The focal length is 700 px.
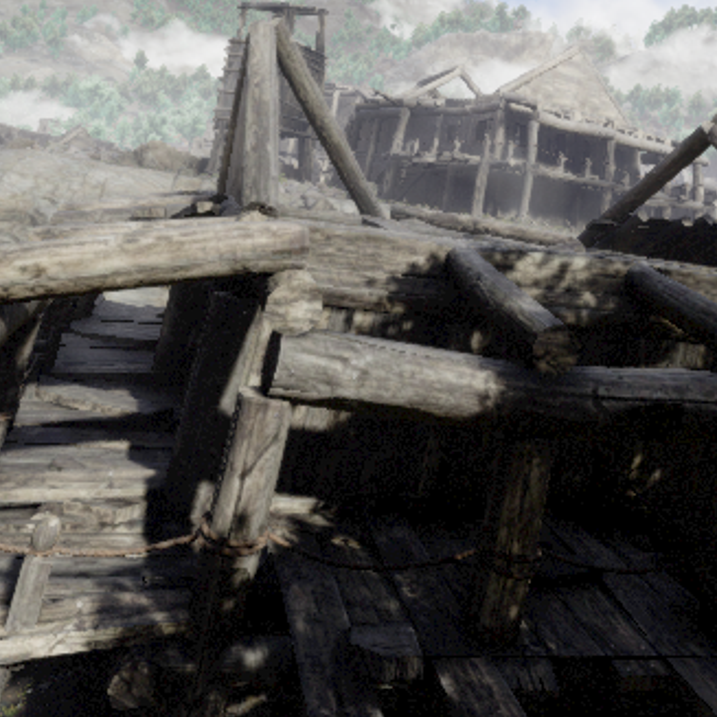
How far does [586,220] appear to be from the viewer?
33043 millimetres

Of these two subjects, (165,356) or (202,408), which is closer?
(202,408)

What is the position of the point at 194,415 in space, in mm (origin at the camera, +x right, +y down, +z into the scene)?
(-1689, 512, 7460)

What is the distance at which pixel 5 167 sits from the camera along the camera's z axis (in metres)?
29.6

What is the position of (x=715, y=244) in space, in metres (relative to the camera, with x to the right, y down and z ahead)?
(8.94, -2.94, 17.26)

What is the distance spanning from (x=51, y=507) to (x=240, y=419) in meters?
3.06

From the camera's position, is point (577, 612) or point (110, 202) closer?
point (577, 612)

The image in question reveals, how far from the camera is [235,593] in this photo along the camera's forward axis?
18.5 ft

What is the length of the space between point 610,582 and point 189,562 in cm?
404

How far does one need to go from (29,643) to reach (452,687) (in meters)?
3.00

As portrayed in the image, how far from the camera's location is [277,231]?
5.41 m

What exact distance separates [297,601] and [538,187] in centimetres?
2787

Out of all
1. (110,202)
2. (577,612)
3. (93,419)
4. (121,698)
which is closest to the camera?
(121,698)

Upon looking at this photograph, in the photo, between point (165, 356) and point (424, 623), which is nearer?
point (424, 623)

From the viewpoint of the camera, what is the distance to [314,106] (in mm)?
12200

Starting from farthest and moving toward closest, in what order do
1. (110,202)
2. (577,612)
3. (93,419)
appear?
(110,202) > (93,419) > (577,612)

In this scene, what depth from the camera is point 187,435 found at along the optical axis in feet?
24.6

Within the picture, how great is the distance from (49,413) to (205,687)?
17.6 ft

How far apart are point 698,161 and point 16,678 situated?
34.2 metres

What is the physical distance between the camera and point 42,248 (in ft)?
16.5

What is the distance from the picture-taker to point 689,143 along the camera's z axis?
45.7 feet

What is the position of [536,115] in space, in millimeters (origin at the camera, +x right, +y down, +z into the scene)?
(7362, -10151, 27650)

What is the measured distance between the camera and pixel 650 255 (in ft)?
59.3
